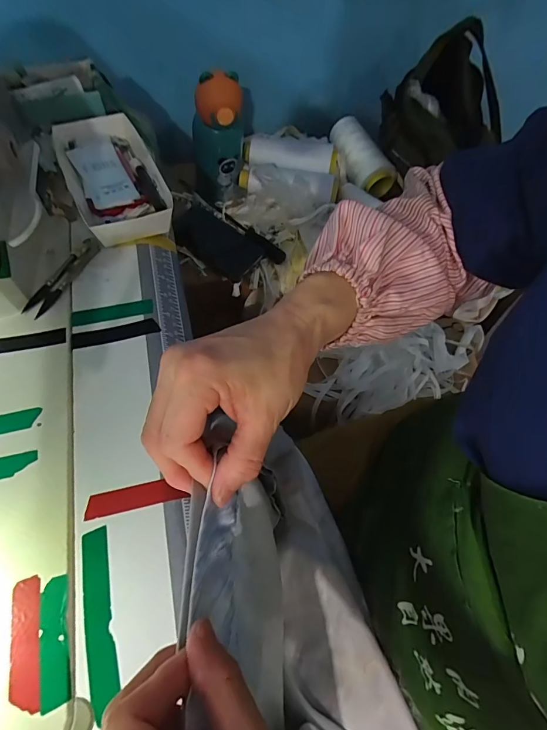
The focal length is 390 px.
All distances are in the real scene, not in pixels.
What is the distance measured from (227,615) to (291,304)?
17.6 centimetres

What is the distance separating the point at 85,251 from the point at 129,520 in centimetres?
28.2

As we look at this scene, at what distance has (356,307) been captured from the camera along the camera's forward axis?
0.874 feet

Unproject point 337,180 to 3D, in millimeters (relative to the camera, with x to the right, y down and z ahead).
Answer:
(122, -353, 743)

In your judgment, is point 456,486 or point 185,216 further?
point 185,216

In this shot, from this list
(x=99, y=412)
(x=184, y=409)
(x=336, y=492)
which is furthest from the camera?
(x=336, y=492)

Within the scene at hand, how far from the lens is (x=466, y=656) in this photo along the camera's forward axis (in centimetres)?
26.7

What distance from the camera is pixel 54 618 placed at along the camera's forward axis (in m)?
0.256

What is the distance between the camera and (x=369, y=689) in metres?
0.362

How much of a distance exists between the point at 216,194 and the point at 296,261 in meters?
0.202

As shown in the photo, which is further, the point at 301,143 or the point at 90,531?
the point at 301,143

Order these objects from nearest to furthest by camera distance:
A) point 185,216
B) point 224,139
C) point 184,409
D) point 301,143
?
1. point 184,409
2. point 224,139
3. point 185,216
4. point 301,143

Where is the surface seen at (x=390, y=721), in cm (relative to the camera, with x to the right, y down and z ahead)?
(10.7, 32.8, 35.9)

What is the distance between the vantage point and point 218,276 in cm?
64.6

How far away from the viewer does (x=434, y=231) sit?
290 millimetres

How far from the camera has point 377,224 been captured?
0.267 m

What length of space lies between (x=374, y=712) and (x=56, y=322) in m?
0.472

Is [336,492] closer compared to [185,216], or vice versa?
[336,492]

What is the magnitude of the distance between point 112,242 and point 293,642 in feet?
1.473

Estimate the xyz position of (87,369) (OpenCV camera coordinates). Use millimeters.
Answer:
(-167, 4, 348)

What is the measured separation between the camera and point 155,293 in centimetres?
39.6

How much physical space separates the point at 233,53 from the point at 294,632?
1043 mm

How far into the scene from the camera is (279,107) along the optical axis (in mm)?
1034
